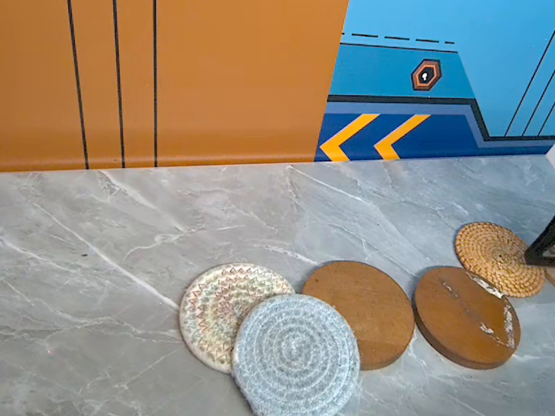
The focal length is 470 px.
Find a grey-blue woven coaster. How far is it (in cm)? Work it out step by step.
Location: (297, 363)
Endpoints: (233, 362), (359, 362)
Size in the image = 359 - 233 = 126 px
True size ≈ 10.3 cm
Distance = focal length · true size / size in the image = 470 · 10.3 / 126 = 38.4 cm
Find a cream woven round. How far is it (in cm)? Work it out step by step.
Location: (227, 290)
Endpoints: (191, 351), (259, 266)
Size in the image = √((259 - 191)² + (351 - 266)²) = 109 px
True size ≈ 9.9 cm
Distance = focal length · true size / size in the image = 470 · 9.9 / 109 = 42.7 cm
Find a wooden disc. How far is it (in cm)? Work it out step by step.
Location: (354, 287)
Endpoints: (331, 263), (401, 354)
Size in the image = √((401 - 331)² + (354 - 263)²) = 115 px
True size ≈ 10.6 cm
Distance = focal length · true size / size in the image = 470 · 10.6 / 115 = 43.3 cm
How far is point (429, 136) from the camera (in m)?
0.70
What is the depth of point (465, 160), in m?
0.71
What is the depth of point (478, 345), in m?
0.45
